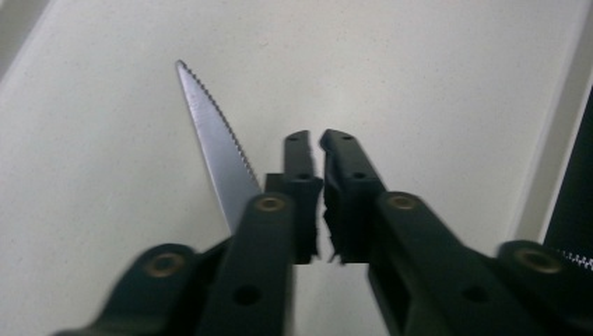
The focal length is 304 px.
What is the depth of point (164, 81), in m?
0.14
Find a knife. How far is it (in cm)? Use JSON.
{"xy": [213, 136], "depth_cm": 13.8}
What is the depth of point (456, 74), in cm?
16.2
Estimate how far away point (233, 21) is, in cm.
14.4
